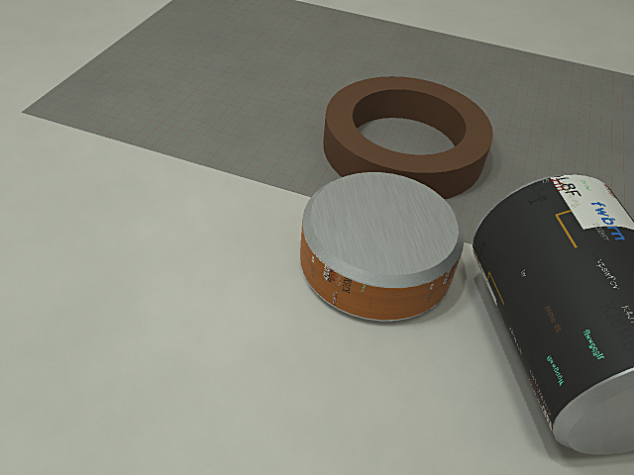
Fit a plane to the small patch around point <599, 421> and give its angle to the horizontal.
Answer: 90°
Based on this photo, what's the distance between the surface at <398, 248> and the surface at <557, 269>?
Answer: 7.5 cm
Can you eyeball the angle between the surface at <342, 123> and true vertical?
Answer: 90°
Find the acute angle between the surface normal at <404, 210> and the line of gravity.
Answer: 0°
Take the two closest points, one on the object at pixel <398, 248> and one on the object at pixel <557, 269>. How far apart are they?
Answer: 0.4 cm
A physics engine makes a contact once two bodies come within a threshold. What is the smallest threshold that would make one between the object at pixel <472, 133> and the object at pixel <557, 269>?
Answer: 6.1 cm
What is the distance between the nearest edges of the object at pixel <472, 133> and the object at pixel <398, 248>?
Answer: 1.4 cm
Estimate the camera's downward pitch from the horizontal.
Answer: 45°
